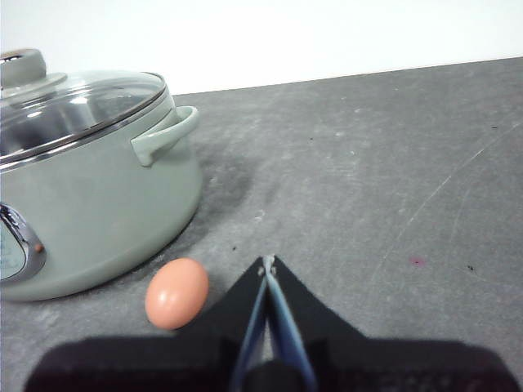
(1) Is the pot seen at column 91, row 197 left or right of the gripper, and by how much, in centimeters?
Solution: left: 13.4
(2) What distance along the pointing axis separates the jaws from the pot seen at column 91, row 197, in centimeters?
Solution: 14.6
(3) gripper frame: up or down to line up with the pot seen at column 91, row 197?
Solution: down
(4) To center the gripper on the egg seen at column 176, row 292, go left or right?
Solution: left
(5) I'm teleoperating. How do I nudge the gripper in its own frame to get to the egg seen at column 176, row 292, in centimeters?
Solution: left: 6.7, then down: 9.1, then forward: 11.0
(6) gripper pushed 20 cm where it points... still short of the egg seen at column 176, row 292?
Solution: no
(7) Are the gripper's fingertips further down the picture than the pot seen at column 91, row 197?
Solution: yes
